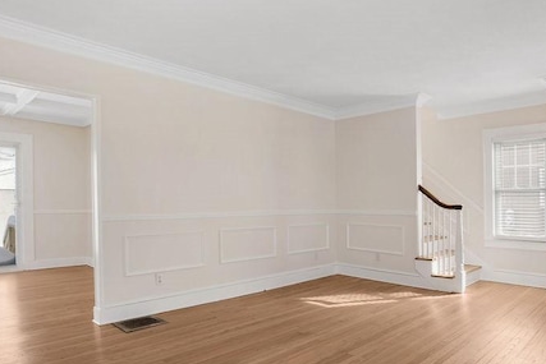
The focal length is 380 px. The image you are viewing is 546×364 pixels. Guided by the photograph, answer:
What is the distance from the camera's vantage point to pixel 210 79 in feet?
15.4

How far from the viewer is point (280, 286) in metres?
5.31

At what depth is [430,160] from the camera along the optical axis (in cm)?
633

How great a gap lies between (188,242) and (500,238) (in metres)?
4.46

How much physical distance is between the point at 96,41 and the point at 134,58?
41cm

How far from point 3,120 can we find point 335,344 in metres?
6.98

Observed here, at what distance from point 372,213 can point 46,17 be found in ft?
15.0

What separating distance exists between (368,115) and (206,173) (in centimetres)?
274

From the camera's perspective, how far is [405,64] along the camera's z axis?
4200 millimetres

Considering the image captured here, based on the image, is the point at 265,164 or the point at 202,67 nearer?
the point at 202,67

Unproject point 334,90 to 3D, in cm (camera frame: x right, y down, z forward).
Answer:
(83, -123, 518)

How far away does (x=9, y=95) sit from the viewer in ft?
19.4

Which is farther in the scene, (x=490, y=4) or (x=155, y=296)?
(x=155, y=296)

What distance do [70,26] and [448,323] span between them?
14.3 ft

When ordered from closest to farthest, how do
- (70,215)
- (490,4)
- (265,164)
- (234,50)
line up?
(490,4) → (234,50) → (265,164) → (70,215)

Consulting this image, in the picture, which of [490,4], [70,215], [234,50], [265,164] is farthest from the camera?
[70,215]

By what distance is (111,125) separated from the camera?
392 centimetres

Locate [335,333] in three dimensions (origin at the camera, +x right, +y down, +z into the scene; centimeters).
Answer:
(57, 138, 337)

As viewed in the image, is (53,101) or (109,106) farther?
(53,101)

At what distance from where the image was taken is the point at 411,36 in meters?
3.50

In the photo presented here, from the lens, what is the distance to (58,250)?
7.43m

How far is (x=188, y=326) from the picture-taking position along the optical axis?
12.0ft

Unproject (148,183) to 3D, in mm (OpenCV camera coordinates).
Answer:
(-1318, 21, 4164)
